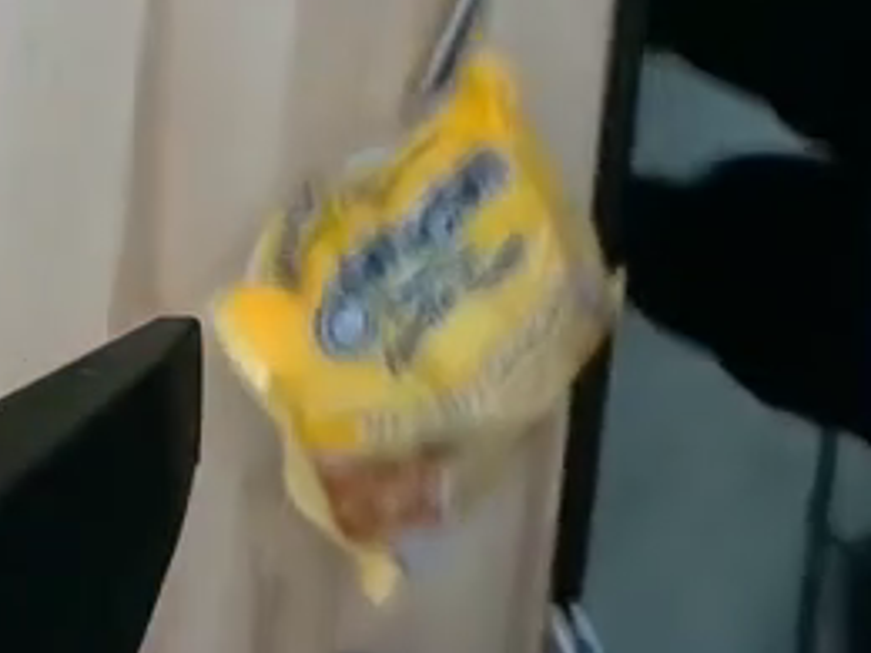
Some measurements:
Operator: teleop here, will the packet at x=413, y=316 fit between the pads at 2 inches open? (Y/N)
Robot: N
